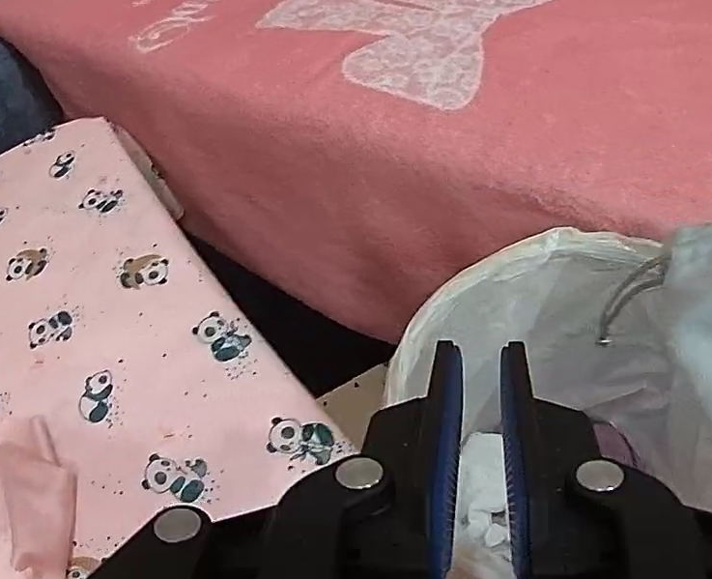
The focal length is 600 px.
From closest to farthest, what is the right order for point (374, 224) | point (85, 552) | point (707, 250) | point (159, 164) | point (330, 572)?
1. point (330, 572)
2. point (707, 250)
3. point (85, 552)
4. point (374, 224)
5. point (159, 164)

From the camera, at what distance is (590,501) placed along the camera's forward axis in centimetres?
7.2

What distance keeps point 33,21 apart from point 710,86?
2.308 ft

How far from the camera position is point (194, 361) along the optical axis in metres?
0.332

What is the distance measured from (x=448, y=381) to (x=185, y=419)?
0.771ft

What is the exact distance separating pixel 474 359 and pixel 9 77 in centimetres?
66.8

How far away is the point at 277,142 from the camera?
17.31 inches

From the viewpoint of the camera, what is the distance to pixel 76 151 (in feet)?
1.515

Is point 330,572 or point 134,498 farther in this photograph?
point 134,498

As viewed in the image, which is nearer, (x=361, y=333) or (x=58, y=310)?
(x=58, y=310)

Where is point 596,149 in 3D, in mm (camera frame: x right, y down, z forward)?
(158, -92, 362)

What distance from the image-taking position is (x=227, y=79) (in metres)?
0.440

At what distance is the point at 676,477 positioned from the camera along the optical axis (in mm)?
401

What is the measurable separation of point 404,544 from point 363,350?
52.0 cm

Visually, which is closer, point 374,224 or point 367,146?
point 367,146

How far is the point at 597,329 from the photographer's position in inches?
15.50

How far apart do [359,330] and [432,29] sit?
0.272 metres

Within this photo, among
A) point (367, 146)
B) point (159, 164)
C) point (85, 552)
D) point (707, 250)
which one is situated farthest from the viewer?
point (159, 164)

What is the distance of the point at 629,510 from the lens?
6.8 centimetres

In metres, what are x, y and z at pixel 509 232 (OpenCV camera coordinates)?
(0.101, -0.037, 0.382)

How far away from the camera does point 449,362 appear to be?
0.386 ft

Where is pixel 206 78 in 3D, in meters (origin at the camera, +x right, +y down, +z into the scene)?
(-0.126, -0.163, 0.448)

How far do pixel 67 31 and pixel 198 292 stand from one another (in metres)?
0.377
